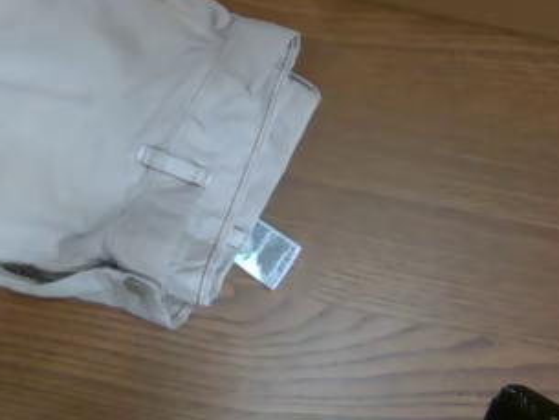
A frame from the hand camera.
Can you estimate how wide the small white label actually is?
[1] 21 millimetres
[2] 35 millimetres
Answer: 2
